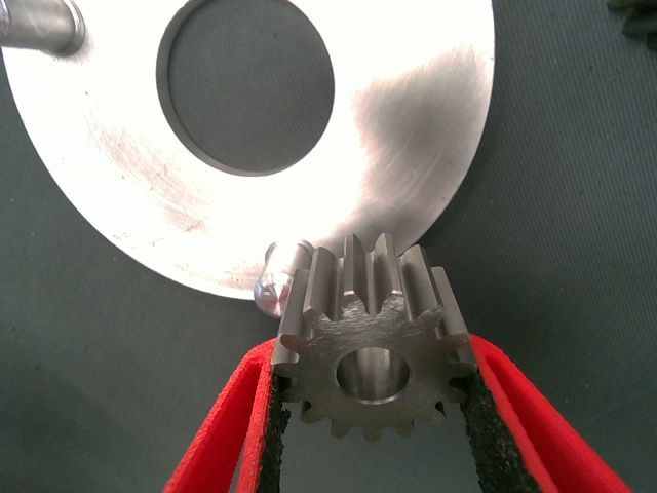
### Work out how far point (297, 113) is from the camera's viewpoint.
11.5 centimeters

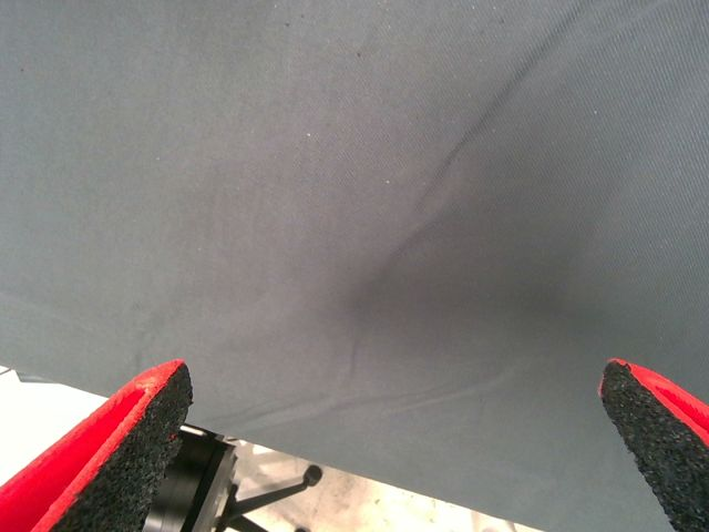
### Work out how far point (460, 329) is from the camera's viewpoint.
22.2 centimeters

